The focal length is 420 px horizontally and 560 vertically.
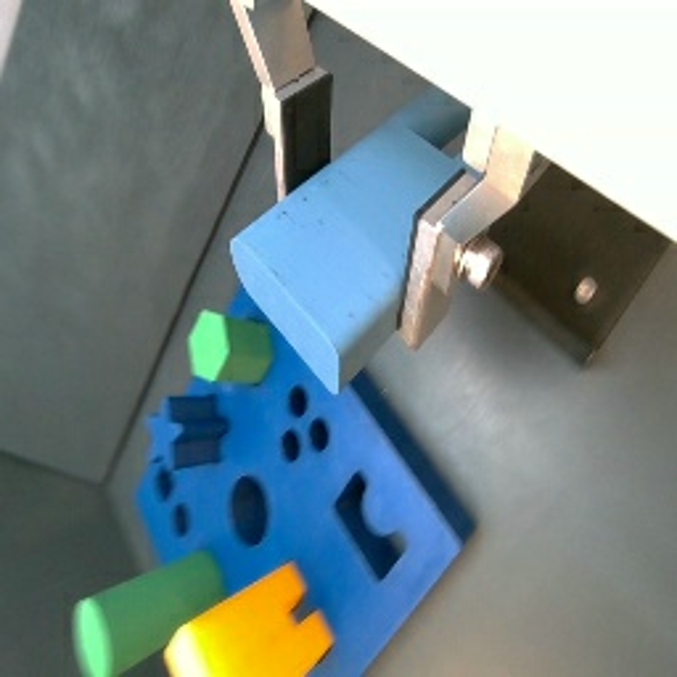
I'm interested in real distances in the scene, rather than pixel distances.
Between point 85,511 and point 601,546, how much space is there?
0.518 metres

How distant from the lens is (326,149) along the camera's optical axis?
0.162 m

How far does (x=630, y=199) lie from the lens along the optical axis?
0.062 meters

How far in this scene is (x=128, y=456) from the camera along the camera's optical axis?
502 mm

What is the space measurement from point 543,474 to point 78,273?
45.2cm

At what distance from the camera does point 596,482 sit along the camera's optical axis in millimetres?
261

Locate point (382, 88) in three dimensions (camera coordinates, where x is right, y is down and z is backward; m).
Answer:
(0.044, -0.164, -0.355)

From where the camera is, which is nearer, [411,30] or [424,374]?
[411,30]

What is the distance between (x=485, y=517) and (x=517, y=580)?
3.6cm

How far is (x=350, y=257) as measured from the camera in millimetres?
137

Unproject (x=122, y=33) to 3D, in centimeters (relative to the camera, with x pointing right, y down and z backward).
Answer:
(-18.8, -20.9, -37.1)

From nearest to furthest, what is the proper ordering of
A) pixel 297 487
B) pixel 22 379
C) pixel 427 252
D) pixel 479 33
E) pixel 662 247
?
pixel 479 33, pixel 427 252, pixel 662 247, pixel 297 487, pixel 22 379

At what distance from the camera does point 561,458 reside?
27.2 cm

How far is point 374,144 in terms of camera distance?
6.52 inches

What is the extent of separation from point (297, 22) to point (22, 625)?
476mm

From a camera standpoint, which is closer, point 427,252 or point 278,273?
point 427,252

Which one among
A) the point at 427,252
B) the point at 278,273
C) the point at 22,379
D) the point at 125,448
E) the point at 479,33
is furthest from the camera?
the point at 125,448

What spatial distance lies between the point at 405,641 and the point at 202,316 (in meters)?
0.243

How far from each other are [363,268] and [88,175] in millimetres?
380

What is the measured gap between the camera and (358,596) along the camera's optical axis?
286 millimetres

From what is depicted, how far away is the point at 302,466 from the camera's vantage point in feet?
1.033

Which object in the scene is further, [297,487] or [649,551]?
[297,487]

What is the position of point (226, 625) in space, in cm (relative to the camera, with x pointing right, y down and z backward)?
(-6.2, 12.7, -24.6)
